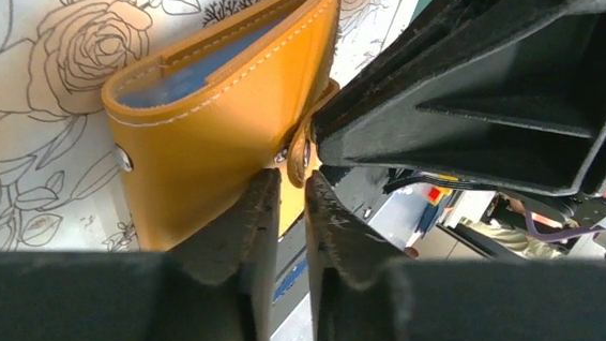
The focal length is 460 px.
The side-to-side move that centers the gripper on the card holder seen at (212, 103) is 1.6 cm left.
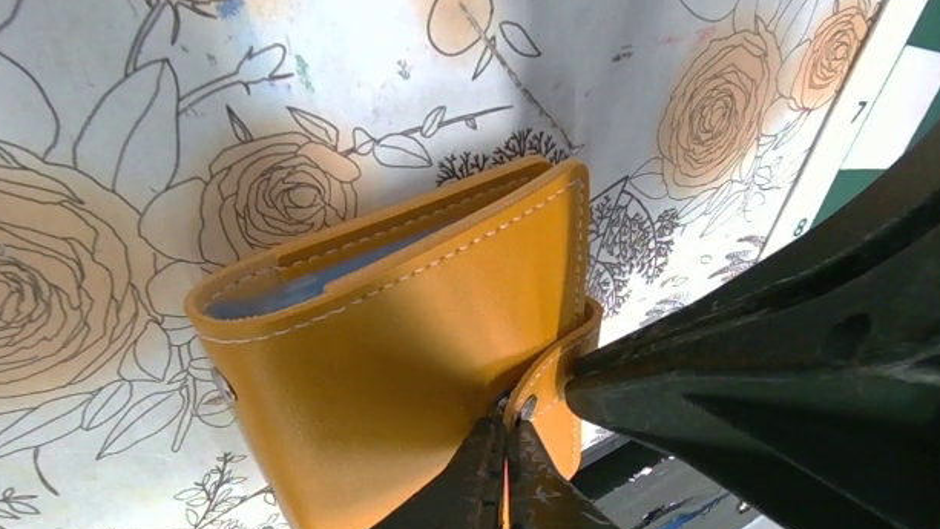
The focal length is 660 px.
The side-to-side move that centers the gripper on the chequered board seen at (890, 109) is 11.8 cm right.
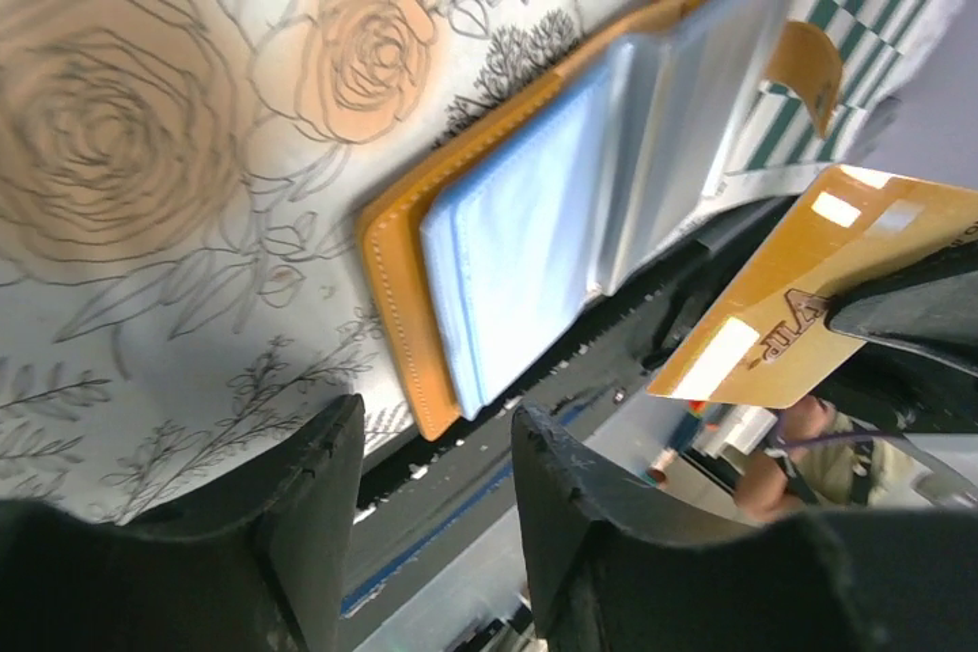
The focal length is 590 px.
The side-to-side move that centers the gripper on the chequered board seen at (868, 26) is 21.9 cm right.
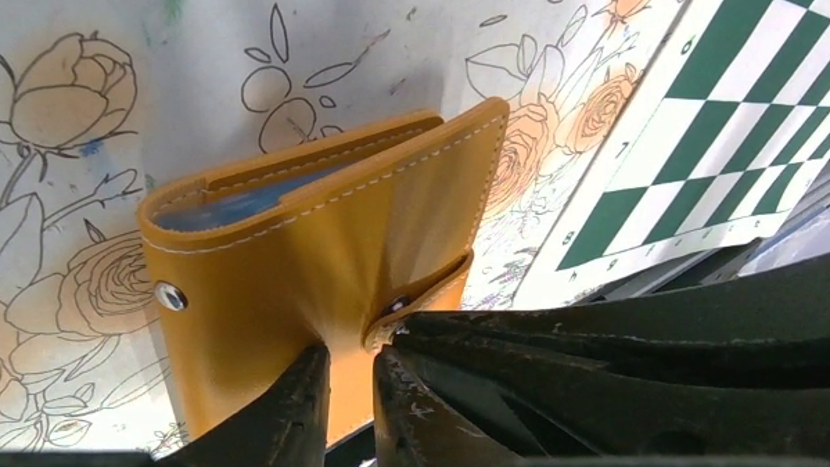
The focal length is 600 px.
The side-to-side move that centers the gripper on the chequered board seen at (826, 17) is 19.3 cm right.
